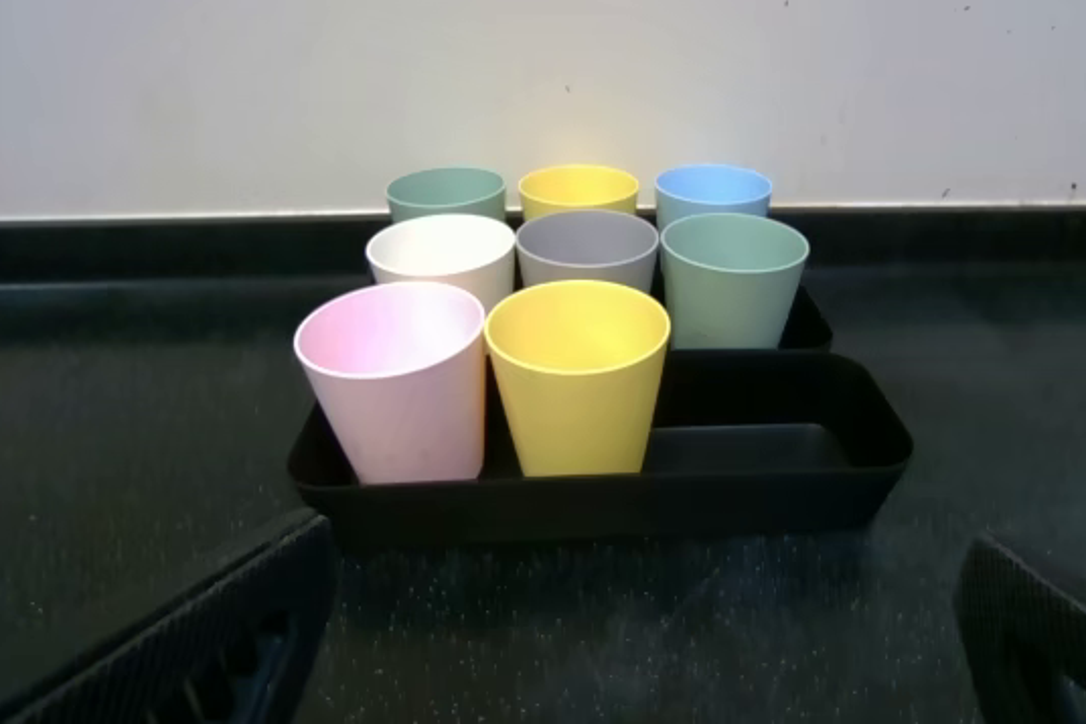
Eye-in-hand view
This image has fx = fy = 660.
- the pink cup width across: 6.3 cm.
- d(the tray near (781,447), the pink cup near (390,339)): 19.5 cm.
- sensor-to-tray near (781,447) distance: 33.1 cm.
